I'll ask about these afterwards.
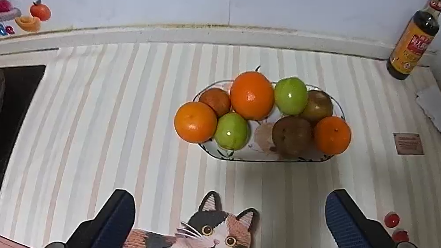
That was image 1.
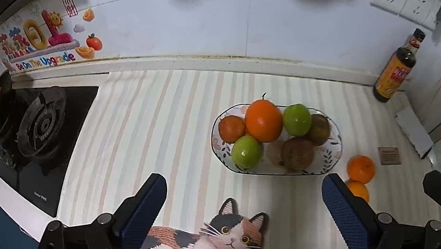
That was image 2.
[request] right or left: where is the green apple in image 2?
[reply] Right.
